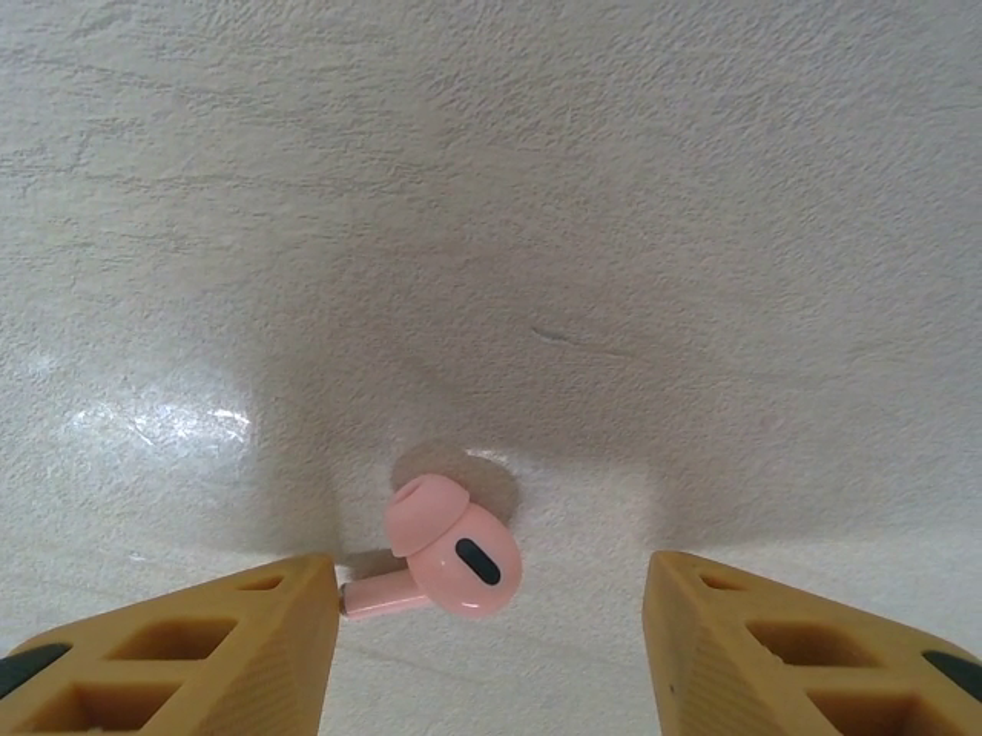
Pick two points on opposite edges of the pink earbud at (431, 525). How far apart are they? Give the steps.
Real size ≈ 1.8 cm
Edge pixels: (431, 476), (431, 601)
Size in pixels = 601 − 476 = 125 px
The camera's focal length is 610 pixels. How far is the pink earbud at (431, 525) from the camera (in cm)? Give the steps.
Distance from the camera = focal length × real size ÷ size in pixels = 610 × 1.8 ÷ 125 = 8.8 cm
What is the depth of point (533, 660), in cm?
11.1
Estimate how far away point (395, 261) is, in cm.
8.0
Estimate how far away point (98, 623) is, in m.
0.070
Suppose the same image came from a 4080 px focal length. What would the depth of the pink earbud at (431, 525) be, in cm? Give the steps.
Distance from the camera = focal length × real size ÷ size in pixels = 4080 × 1.8 ÷ 125 = 58.8 cm
